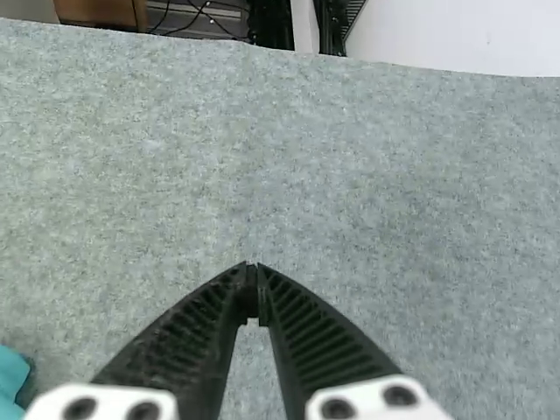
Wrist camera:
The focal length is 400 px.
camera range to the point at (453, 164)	34 cm.
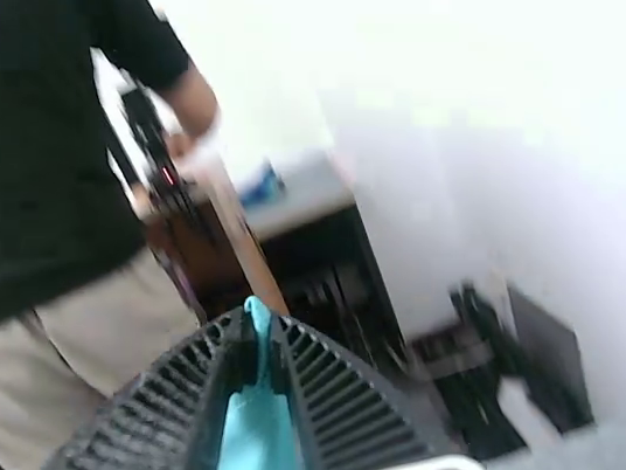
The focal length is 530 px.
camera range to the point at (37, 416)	66 cm.
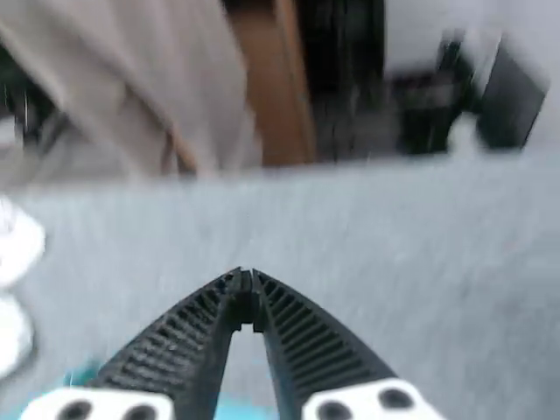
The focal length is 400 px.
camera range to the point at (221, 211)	39 cm.
